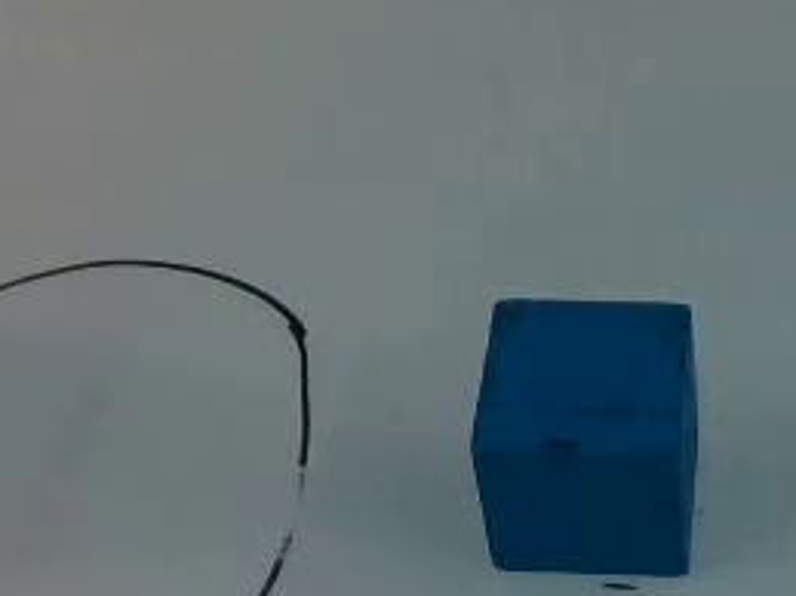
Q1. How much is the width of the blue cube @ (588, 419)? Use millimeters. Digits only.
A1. 51

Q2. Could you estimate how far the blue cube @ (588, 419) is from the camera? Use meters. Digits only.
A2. 0.428

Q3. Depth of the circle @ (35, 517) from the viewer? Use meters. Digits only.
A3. 0.487

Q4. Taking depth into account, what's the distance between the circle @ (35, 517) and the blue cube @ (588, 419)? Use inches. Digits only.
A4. 6.3

